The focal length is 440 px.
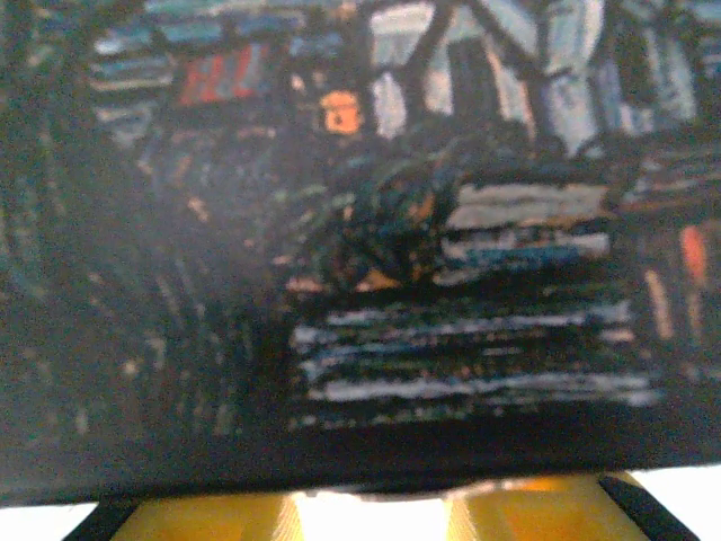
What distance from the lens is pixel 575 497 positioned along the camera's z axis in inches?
2.34

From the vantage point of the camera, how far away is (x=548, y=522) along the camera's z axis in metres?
0.059

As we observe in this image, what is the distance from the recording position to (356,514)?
0.122 meters

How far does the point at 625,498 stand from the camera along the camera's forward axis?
5.8 cm
